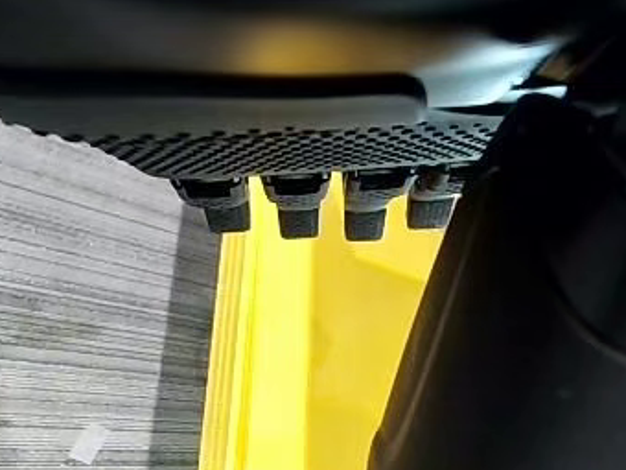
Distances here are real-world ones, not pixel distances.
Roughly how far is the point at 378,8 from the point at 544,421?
50mm

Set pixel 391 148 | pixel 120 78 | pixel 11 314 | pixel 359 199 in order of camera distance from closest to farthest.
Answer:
pixel 120 78 → pixel 391 148 → pixel 359 199 → pixel 11 314

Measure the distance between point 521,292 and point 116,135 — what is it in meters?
0.055

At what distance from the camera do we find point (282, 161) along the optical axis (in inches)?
3.78

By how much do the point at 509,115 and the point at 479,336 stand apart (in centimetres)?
2.8

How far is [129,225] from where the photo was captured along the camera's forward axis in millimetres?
713

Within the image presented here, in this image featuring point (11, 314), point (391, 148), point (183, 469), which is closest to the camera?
point (391, 148)

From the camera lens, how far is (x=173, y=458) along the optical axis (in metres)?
0.707

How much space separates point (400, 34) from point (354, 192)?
83mm

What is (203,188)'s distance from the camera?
131 millimetres

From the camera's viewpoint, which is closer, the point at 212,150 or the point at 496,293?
the point at 496,293

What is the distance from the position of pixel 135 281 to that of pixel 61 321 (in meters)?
0.101

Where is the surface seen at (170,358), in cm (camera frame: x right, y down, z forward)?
(-18.4, 15.9, 72.3)

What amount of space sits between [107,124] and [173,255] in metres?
0.698

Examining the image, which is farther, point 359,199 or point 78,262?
point 78,262

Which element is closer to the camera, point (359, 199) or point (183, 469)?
point (359, 199)

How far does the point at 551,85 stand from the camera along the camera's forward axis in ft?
0.204

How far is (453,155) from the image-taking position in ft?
0.285

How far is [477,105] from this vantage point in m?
0.068

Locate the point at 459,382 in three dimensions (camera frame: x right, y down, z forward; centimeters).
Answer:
(1.9, 1.9, 7.4)

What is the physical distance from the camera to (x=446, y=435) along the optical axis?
77 millimetres

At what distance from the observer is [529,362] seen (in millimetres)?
65

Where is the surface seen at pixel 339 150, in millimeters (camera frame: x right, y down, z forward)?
(4, -13, 88)
